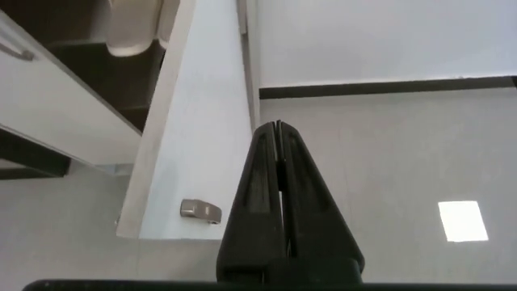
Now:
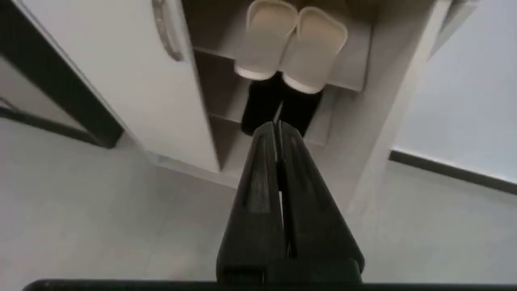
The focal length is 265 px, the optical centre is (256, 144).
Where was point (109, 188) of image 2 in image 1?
[75, 214]
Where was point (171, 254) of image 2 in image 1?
[155, 254]
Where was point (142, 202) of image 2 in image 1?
[112, 216]
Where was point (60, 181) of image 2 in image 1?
[23, 224]
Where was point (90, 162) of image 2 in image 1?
[47, 196]
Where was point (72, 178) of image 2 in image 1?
[33, 217]
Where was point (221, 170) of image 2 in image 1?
hidden
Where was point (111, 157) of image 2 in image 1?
[66, 183]
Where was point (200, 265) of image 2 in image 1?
[186, 255]
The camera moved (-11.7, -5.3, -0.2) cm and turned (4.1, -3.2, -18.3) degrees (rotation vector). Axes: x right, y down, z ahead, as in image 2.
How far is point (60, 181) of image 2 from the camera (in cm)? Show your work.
Same point in image 1: (23, 224)
Lens distortion: small
Corrected for the turn = (23, 224) rotated by (-4.1, 3.2, 18.3) degrees = (29, 167)
Disparity in x = 29 − 60 = -31 px
Pixels from centre = 29 − 256 = -227 px
Depth = (focal length × move right − pixels from centre × move ahead) / disparity = (265 × (-11.7) − (-227) × (-0.2)) / (-31) = (-3100.5 − 45.4) / (-31) = -3145.9 / (-31) = 101.5 cm
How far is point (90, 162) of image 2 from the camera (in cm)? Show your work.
Same point in image 1: (47, 196)
Lens distortion: small
Corrected for the turn = (47, 196) rotated by (-4.1, 3.2, 18.3) degrees = (60, 149)
Disparity in x = 60 − 90 = -30 px
Pixels from centre = 60 − 256 = -196 px
Depth = (focal length × move right − pixels from centre × move ahead) / disparity = (265 × (-11.7) − (-196) × (-0.2)) / (-30) = (-3100.5 − 39.2) / (-30) = -3139.7 / (-30) = 104.7 cm
